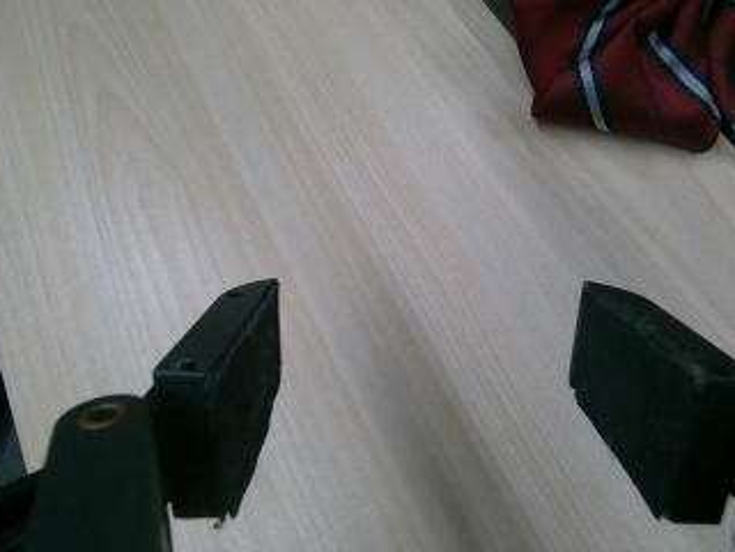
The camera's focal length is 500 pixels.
Between the spot at pixel (635, 507) and the spot at pixel (556, 445), how far is it, in millimetres? Answer: Around 28mm.
What depth would a depth sensor at the camera report for the spot at pixel (556, 435), in millimetres? Answer: Around 156mm.
Would you say the spot at pixel (17, 42) lies more than 500mm from where the camera is? Answer: No.
